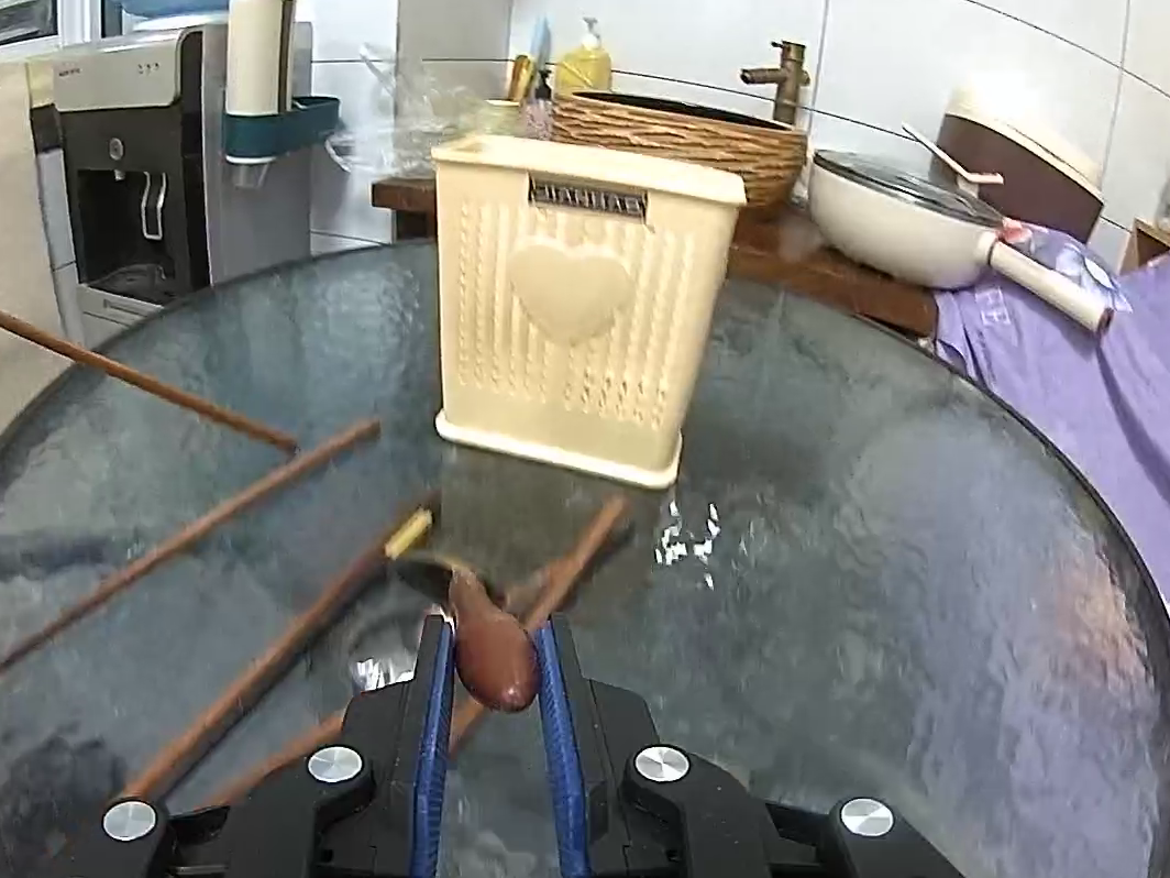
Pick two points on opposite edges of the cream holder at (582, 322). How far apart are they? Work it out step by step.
Physical size ~ 13.2 cm
Edge pixels: (440, 272), (708, 335)
Apparent size = sqrt((708 - 440)**2 + (335 - 272)**2) = 275 px
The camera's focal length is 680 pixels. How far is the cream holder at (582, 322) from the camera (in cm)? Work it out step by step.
Distance from the camera = focal length * physical size / apparent size = 680 * 13.2 / 275 = 32.6 cm
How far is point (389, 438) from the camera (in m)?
0.377
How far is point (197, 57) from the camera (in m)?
0.714
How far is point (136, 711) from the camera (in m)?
0.216
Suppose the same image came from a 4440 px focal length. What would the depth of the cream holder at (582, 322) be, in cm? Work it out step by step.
Distance from the camera = focal length * physical size / apparent size = 4440 * 13.2 / 275 = 213.1 cm
